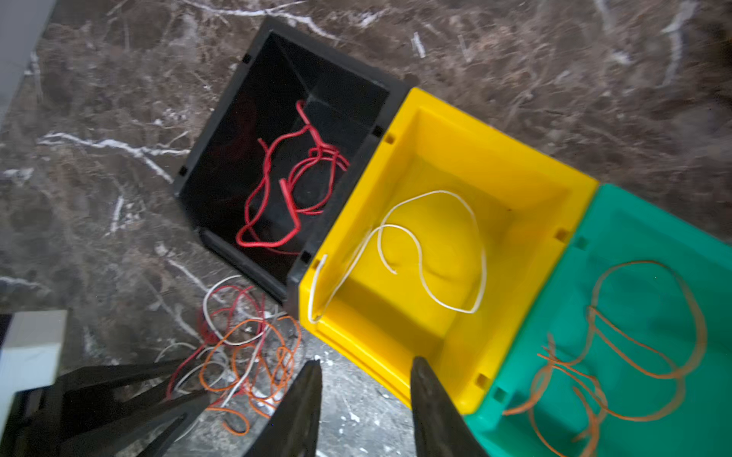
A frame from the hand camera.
Is there more horizontal room between the marble and the left edge of the photo than between it and the right edge?
Answer: Yes.
If the robot kept only the left half of the image, would the marble still be visible?
Answer: No.
